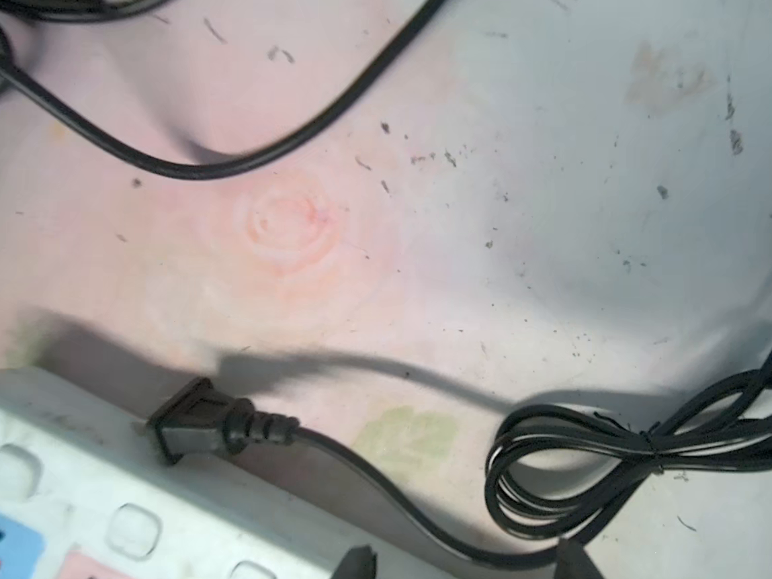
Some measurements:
To move the black plug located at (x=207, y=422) off the picture by the shortest route, should it be slid left or right?
A. left B. right
A
Would turning the camera to the left make the power strip drift toward the edge of the frame?
A. yes B. no
B
